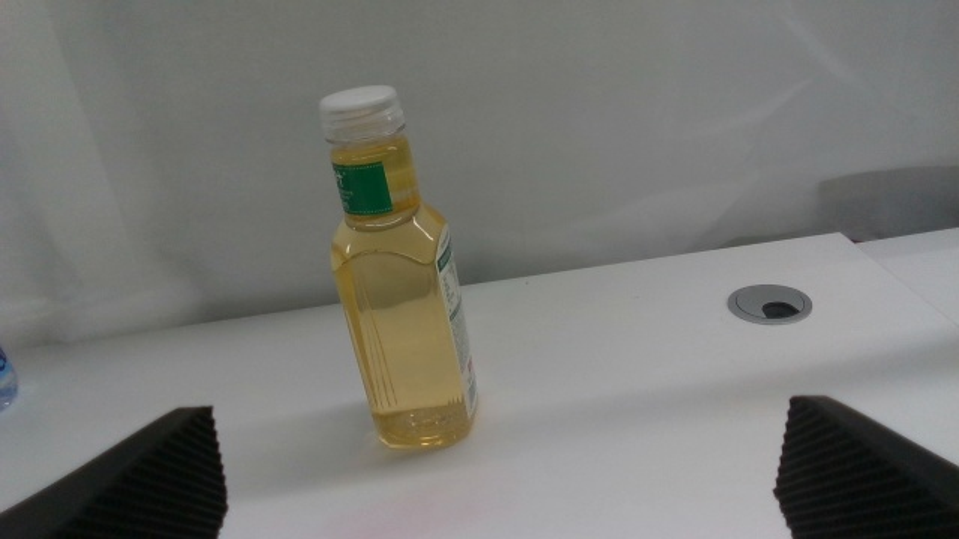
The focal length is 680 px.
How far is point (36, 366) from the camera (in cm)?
56.0
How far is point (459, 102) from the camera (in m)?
0.535
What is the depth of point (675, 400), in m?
0.407
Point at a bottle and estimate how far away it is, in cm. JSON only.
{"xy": [391, 253], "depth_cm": 33.1}
